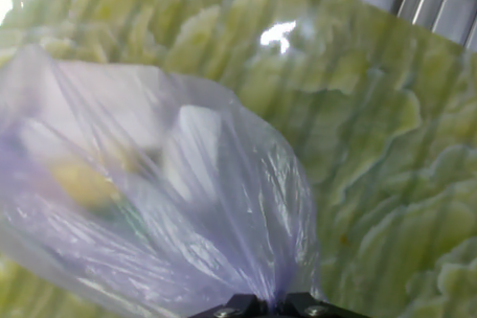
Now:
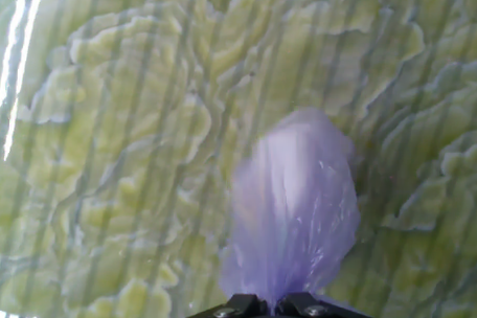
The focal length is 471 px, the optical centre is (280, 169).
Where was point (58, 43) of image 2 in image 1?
out of view
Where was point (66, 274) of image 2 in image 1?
out of view
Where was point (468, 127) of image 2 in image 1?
[472, 229]
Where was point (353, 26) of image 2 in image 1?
[333, 85]
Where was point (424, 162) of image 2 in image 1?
[414, 271]
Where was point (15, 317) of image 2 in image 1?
out of view
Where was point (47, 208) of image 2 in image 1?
out of view
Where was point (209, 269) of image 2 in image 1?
out of view
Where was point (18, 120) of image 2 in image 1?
out of view
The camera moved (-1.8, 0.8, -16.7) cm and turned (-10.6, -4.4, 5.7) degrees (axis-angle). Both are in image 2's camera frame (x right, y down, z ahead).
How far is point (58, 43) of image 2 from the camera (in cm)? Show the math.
In image 1: out of view, so can't triangulate
Estimated depth ≈ 61.1 cm
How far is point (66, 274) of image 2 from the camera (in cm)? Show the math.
In image 1: out of view, so can't triangulate
Estimated depth ≈ 65.1 cm
